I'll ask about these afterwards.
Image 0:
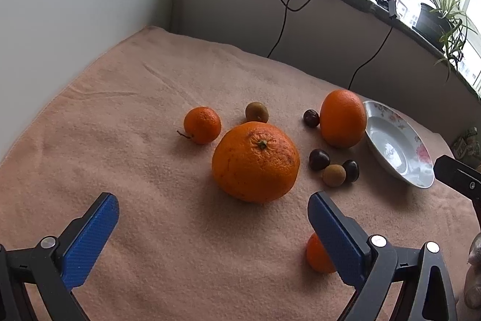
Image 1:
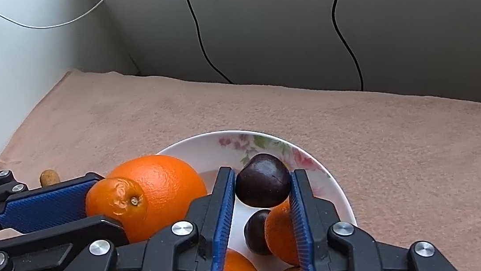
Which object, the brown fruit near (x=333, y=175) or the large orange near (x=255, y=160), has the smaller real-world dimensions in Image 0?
The brown fruit.
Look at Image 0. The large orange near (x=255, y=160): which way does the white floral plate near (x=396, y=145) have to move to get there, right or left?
Left.
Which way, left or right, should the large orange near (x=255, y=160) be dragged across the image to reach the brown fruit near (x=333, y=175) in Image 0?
Right.
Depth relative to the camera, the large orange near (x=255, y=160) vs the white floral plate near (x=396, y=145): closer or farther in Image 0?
Closer.
